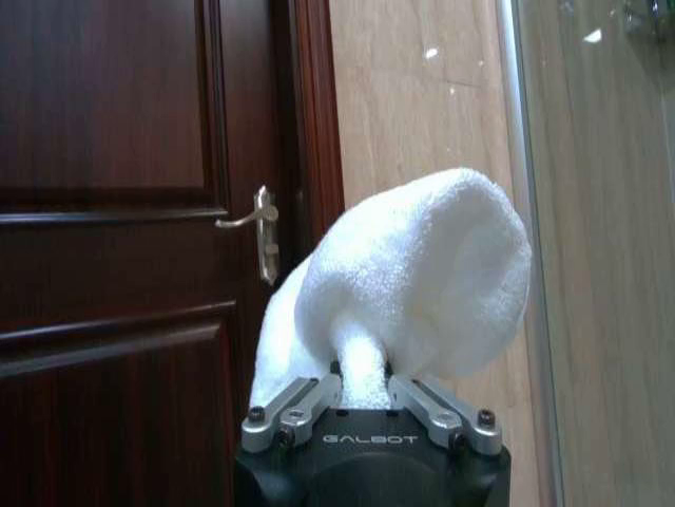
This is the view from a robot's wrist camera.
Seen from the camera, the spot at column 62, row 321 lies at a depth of 22.0 in.
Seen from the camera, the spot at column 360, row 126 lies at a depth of 27.7 in.
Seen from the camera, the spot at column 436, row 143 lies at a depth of 30.7 in.
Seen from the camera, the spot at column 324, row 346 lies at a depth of 7.8 in.
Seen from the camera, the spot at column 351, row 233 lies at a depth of 7.5 in.
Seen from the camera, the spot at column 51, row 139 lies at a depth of 22.3 in.
